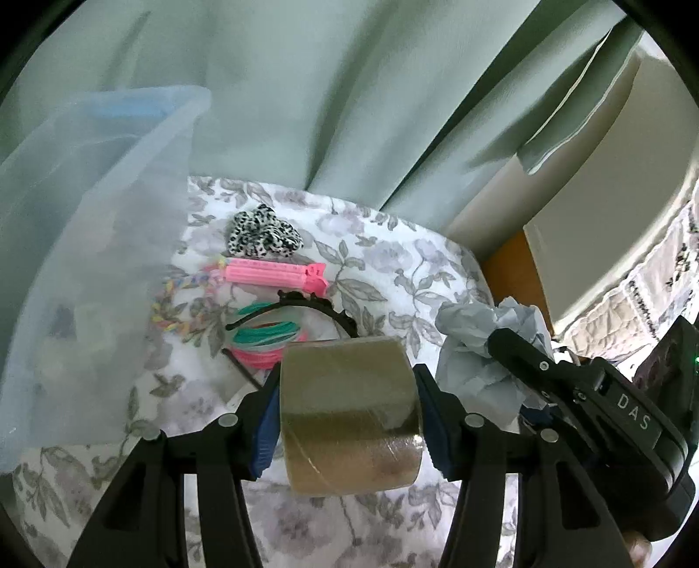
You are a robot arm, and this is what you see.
Prompt: Which is closer to the camera if you compare the spot at pixel (181, 349) and the spot at pixel (354, 193)? Answer in a sentence.
Response: The spot at pixel (181, 349) sits closer.

Prompt: Tell me if the spot at pixel (179, 494) is nearer to the camera than 100mm.
Response: Yes.

Prompt: What depth would a depth sensor at the camera report for the spot at pixel (474, 419)? Answer in a sentence.
Response: That's 75mm.

